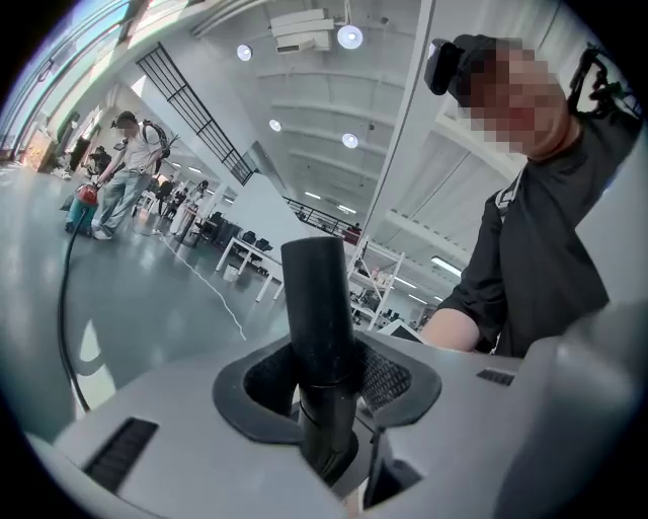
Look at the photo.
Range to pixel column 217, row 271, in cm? Estimated at 262.5 cm.
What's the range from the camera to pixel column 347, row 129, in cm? 477.4 cm or so.
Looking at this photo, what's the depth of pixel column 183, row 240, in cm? Looks like 300.6 cm.
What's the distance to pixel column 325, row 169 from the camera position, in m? Estimated at 7.461 m.
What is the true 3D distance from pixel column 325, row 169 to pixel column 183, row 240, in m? ~7.127 m
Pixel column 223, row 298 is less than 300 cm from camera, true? yes
